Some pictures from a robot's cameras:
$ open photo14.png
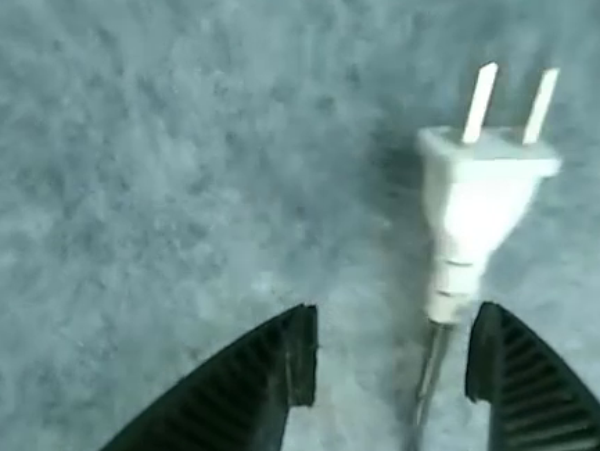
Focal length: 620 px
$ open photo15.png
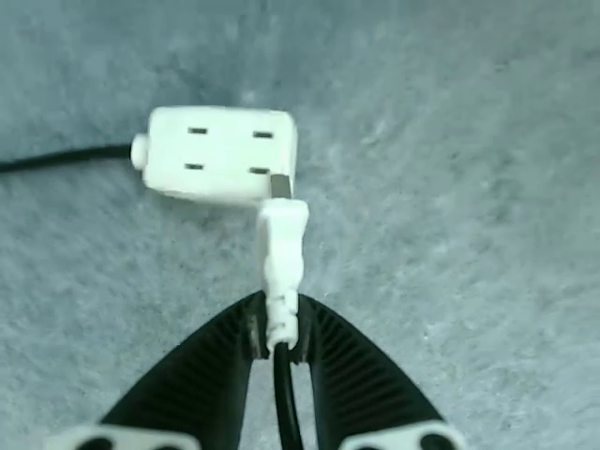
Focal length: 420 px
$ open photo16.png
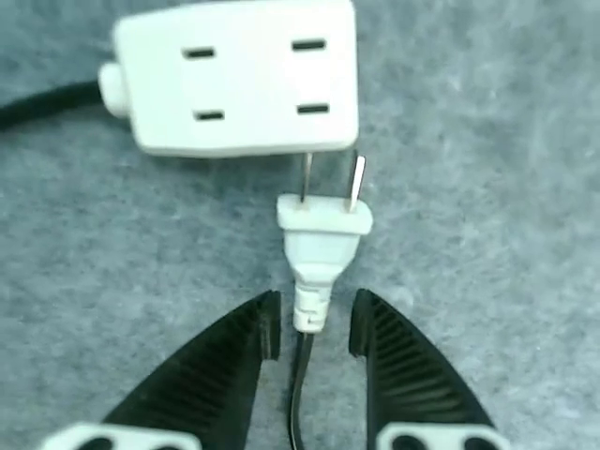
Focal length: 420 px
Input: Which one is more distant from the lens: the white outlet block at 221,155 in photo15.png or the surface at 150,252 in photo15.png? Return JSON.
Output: {"value": "surface at 150,252 in photo15.png"}
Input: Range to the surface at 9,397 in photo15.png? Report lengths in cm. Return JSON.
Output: {"value_cm": 21.7}
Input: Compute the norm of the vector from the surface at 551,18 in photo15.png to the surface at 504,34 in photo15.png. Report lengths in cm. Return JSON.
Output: {"value_cm": 1.5}
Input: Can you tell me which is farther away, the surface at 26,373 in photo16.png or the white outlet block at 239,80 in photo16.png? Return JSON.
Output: {"value": "surface at 26,373 in photo16.png"}
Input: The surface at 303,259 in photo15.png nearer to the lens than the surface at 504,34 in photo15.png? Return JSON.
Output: {"value": false}
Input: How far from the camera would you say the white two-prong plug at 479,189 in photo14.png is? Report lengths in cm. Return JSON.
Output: {"value_cm": 10.6}
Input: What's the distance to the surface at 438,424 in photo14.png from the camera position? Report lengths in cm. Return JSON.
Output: {"value_cm": 13.9}
